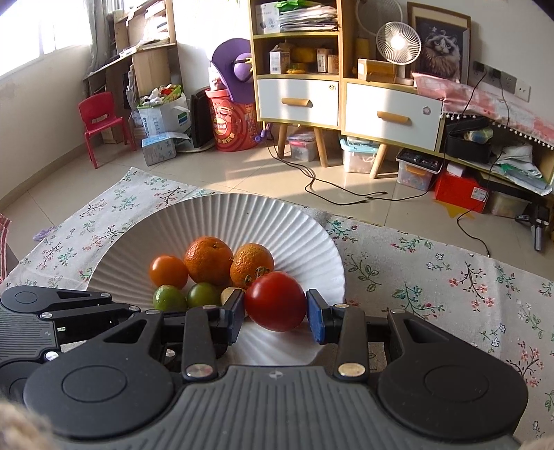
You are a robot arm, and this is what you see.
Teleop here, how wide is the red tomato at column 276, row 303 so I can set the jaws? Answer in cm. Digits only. 3.5
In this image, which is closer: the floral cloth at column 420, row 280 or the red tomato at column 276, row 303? red tomato
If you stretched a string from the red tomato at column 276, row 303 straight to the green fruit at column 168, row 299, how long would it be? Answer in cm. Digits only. 8.9
